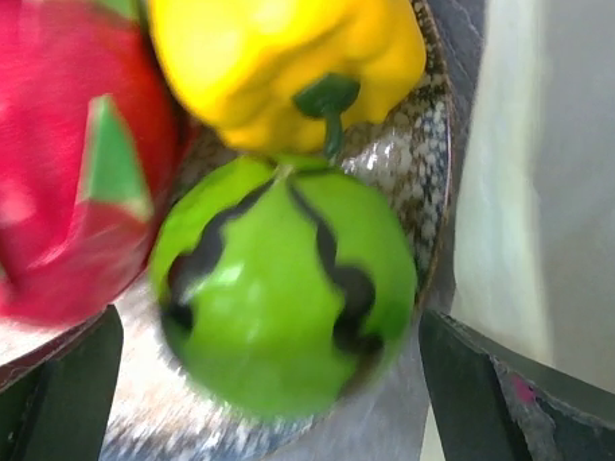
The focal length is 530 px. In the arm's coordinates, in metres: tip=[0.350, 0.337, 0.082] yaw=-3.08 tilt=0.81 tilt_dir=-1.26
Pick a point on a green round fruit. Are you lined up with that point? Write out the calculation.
Green round fruit: at (280, 283)
Going straight down, the gripper lands at: (270, 325)
Offset right in the picture ~ 0.007 m
Offset up in the picture ~ 0.015 m
Picture right, in the arm's axes = (cos(yaw), sin(yaw)) = (cos(-3.08), sin(-3.08)) = (-0.998, -0.062)
Picture up, in the arm's axes = (-sin(yaw), cos(yaw)) = (0.062, -0.998)
Move = offset right * picture right + offset up * picture up = 0.007 * (-0.998, -0.062) + 0.015 * (0.062, -0.998) = (-0.006, -0.015) m
New position = tip + move = (0.350, 0.337) + (-0.006, -0.015) = (0.344, 0.322) m
Distance to move = sqrt((-0.006)**2 + (-0.015)**2) = 0.016 m
Lined up (within 0.02 m)? 0.016 < 0.02, so yes
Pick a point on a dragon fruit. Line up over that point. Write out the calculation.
Dragon fruit: at (12, 183)
Going straight down, the gripper lands at: (270, 325)
Offset right in the picture ~ -0.064 m
Offset up in the picture ~ 0.039 m
Picture right, in the arm's axes = (cos(yaw), sin(yaw)) = (cos(-3.08), sin(-3.08)) = (-0.998, -0.062)
Picture up, in the arm's axes = (-sin(yaw), cos(yaw)) = (0.062, -0.998)
Move = offset right * picture right + offset up * picture up = -0.064 * (-0.998, -0.062) + 0.039 * (0.062, -0.998) = (0.066, -0.035) m
New position = tip + move = (0.350, 0.337) + (0.066, -0.035) = (0.416, 0.302) m
Distance to move = sqrt(0.066**2 + (-0.035)**2) = 0.075 m
Lined up already (within 0.02 m)? 0.075 >= 0.02, so no
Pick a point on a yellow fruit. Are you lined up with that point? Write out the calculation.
Yellow fruit: at (267, 28)
Going straight down, the gripper lands at: (270, 325)
Offset right in the picture ~ 0.002 m
Offset up in the picture ~ 0.078 m
Picture right, in the arm's axes = (cos(yaw), sin(yaw)) = (cos(-3.08), sin(-3.08)) = (-0.998, -0.062)
Picture up, in the arm's axes = (-sin(yaw), cos(yaw)) = (0.062, -0.998)
Move = offset right * picture right + offset up * picture up = 0.002 * (-0.998, -0.062) + 0.078 * (0.062, -0.998) = (0.003, -0.078) m
New position = tip + move = (0.350, 0.337) + (0.003, -0.078) = (0.353, 0.259) m
Distance to move = sqrt(0.003**2 + (-0.078)**2) = 0.078 m
Lined up (within 0.02 m)? 0.078 >= 0.02, so no
